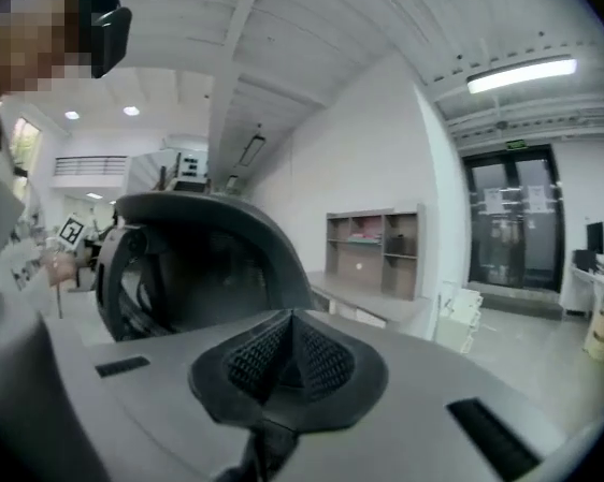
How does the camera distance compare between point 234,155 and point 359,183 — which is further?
point 234,155

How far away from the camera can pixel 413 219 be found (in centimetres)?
95.4

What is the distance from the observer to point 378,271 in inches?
48.30

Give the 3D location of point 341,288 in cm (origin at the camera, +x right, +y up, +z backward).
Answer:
(30.2, -36.5, -122.3)

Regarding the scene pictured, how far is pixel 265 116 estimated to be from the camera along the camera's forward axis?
197.9cm

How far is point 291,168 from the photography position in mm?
2303

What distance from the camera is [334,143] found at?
154.6 centimetres

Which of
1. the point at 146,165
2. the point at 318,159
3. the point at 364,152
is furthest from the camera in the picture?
the point at 146,165

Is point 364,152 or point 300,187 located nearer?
point 364,152

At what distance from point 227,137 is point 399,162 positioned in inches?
113.21

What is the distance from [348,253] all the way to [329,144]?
3.945 ft

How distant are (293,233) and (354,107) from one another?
66.33 inches

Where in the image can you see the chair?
[192,260]

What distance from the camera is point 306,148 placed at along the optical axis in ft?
6.468

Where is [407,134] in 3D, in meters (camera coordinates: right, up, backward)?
(0.768, 0.740, -0.912)

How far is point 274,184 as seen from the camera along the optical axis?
111.09 inches

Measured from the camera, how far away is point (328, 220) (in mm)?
1597

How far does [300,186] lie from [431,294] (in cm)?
185.8
